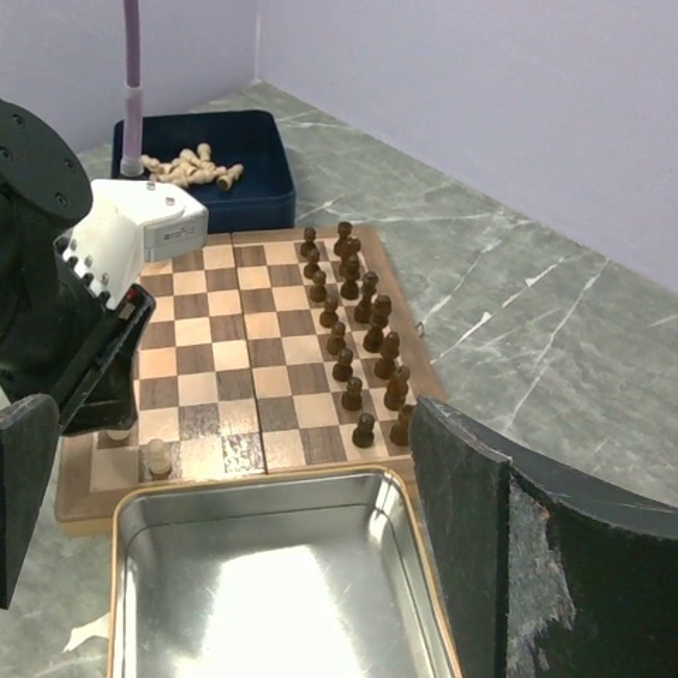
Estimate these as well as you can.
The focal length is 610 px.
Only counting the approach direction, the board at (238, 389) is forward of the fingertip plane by 19 cm.
